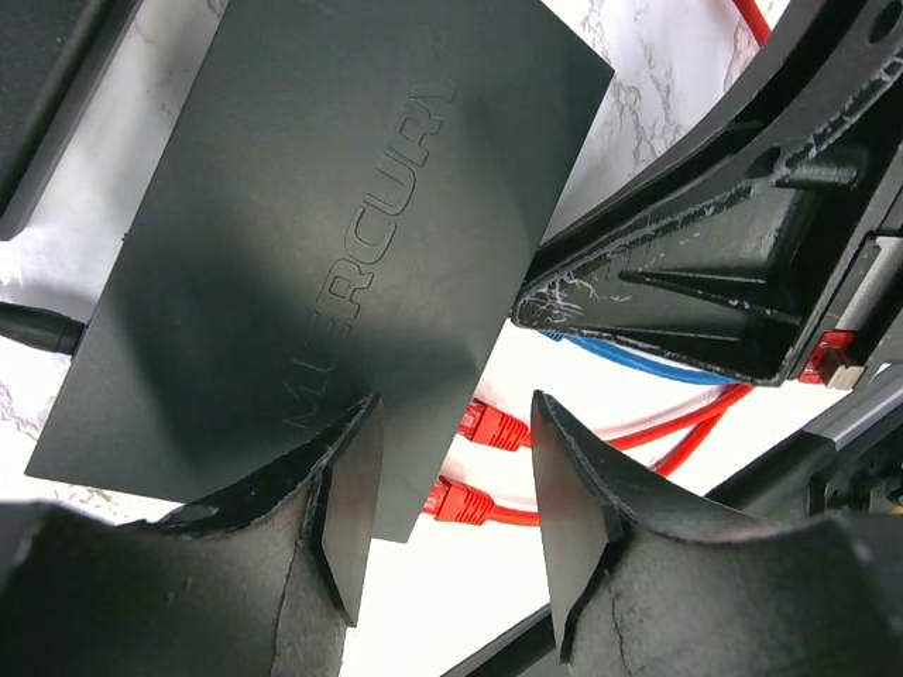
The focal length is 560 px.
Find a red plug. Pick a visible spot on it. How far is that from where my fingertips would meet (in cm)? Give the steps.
Where the fingertips would meet: pixel (453, 410), depth ≈ 14.9 cm
Red plug: pixel (487, 426), depth ≈ 18.3 cm
Forward = object depth - fingertip depth = 18.3 - 14.9 = 3.4 cm
Right of the fingertips ≈ 1.1 cm
Down from the fingertips ≈ 1.0 cm
Straight-line distance = √(forward² + right² + down²) = √(3.4² + 1.1² + 1.0²) = 3.7 cm
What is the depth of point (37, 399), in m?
0.136
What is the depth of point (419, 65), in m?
0.138
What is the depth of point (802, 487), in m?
0.327
